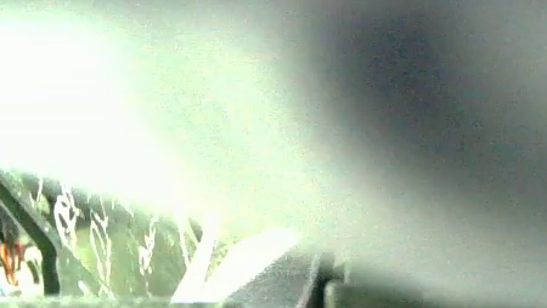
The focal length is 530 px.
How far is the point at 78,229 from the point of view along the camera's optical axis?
1.082 ft

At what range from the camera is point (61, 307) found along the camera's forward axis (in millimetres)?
36

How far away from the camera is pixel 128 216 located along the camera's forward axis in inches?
10.76

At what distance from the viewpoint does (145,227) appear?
0.858ft

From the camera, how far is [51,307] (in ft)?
0.120

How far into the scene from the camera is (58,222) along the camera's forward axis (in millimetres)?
353

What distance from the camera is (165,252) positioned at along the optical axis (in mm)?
252

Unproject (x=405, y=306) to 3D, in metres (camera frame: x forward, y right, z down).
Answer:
(0.033, 0.009, 0.010)

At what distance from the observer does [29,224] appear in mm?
394

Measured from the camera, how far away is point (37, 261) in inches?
15.46

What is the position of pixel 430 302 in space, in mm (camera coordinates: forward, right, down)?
(33, 10, 10)
